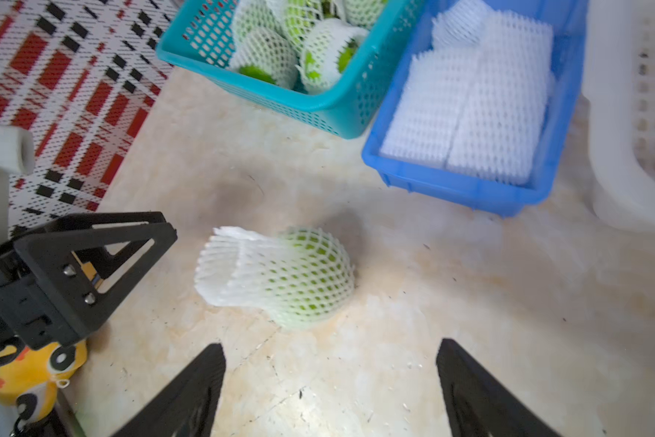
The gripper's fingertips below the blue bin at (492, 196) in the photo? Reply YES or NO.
YES.
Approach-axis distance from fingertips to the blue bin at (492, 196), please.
96 mm.
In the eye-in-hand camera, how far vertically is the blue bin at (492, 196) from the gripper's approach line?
Up by 25 mm.
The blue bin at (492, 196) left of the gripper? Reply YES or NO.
NO.
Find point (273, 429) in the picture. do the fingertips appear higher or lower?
Higher.
